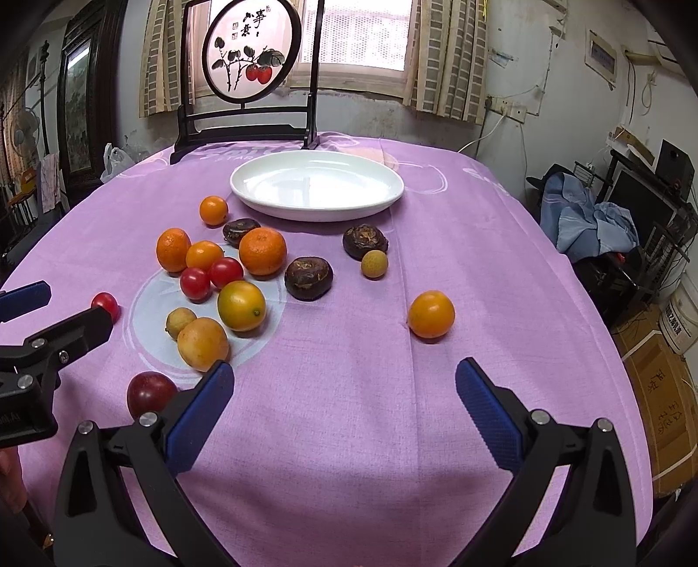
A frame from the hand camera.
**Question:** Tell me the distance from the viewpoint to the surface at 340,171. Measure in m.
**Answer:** 0.441 m

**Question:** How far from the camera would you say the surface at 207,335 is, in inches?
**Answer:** 6.1 in

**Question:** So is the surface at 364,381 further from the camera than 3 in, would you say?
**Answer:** yes

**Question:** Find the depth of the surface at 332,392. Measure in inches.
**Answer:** 6.5 in

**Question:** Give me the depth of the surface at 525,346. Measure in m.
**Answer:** 0.198 m

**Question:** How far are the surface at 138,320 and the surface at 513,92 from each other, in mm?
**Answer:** 1451 mm

